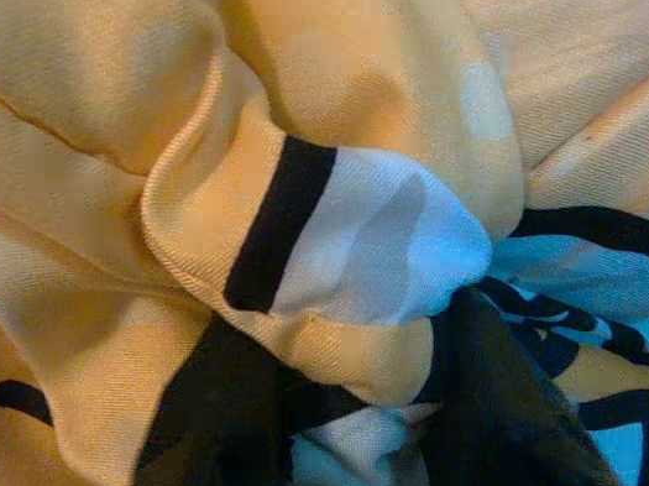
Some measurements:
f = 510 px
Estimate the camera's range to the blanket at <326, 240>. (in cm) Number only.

6.2

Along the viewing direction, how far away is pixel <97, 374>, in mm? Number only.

82

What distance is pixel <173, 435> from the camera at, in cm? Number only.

5.9

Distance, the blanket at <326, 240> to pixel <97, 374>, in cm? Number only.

4.8

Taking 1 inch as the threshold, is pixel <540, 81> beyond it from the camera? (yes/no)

yes

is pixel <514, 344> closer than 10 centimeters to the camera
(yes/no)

yes

